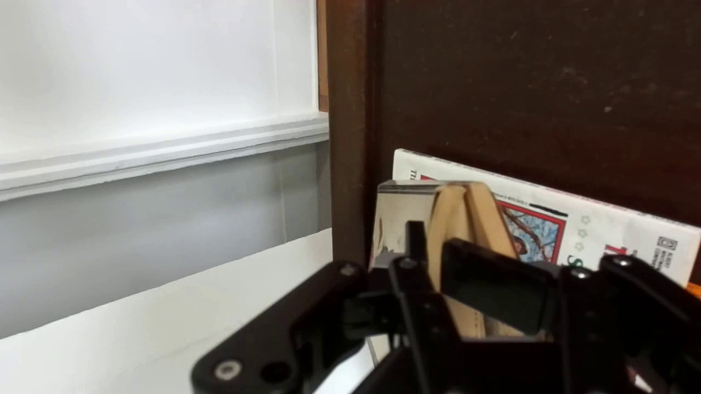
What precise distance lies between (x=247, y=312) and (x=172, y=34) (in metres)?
1.022

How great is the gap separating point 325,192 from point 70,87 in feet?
2.983

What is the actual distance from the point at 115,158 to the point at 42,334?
784 millimetres

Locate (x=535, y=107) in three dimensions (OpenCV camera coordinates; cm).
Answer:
(11.0, -5.5, 24.3)

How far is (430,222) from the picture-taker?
168 millimetres

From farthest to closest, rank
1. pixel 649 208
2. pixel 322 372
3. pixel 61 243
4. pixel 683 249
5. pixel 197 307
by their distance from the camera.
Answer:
pixel 61 243
pixel 197 307
pixel 649 208
pixel 683 249
pixel 322 372

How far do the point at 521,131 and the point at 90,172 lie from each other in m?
1.127

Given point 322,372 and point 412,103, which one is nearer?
point 322,372

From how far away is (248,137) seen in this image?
1295 mm

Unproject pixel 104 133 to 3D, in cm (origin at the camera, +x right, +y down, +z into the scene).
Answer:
(-69.7, -18.3, 112.8)

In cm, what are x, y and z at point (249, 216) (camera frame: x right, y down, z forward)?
(-39.8, 6.9, 153.2)

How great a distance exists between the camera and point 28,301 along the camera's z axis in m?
1.138

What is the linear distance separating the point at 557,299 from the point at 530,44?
7.06 inches

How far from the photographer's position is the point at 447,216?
0.165 meters

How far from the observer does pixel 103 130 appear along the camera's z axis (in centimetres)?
112.1

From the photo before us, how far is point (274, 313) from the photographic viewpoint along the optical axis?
10.1 centimetres

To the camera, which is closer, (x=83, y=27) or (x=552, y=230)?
(x=552, y=230)

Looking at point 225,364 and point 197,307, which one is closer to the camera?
point 225,364

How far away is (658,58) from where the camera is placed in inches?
7.51

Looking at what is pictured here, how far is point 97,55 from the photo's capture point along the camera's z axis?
1.069 metres

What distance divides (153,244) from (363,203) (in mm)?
1157

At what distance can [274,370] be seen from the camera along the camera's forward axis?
0.085m

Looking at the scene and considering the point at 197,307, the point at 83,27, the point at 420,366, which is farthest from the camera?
the point at 83,27
